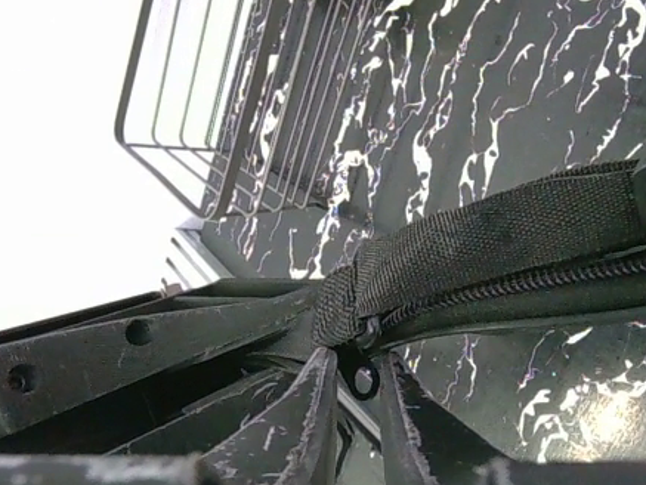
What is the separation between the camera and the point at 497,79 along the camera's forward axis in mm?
387

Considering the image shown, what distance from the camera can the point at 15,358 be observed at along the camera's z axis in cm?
15.5

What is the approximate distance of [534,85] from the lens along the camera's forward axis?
364 mm

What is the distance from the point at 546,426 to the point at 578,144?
6.73 inches

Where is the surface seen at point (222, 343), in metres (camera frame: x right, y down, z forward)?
(-0.031, 0.031, 0.180)

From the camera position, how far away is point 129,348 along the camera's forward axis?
0.171m

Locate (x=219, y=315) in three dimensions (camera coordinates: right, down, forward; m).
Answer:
(-0.032, 0.023, 0.182)

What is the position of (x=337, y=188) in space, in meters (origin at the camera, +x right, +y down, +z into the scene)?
(0.014, -0.047, 0.513)

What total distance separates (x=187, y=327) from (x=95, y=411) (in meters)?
0.036

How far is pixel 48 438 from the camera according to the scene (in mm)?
162

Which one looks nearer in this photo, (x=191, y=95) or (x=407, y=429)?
(x=407, y=429)

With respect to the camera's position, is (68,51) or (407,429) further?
(68,51)

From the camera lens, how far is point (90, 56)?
2.078 feet

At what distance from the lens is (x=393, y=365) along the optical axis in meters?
0.128

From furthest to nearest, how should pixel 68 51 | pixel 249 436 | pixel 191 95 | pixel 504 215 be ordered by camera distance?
pixel 191 95 > pixel 68 51 > pixel 504 215 > pixel 249 436

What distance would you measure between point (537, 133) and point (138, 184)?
0.508 metres

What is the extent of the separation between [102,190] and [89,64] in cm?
14.1

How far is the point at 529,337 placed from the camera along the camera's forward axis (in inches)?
13.80

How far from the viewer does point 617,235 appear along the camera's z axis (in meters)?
0.112

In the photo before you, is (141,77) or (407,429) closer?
(407,429)

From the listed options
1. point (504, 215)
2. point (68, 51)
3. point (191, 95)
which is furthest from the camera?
point (191, 95)

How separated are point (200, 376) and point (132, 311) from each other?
31 mm

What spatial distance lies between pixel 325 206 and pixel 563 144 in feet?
0.761
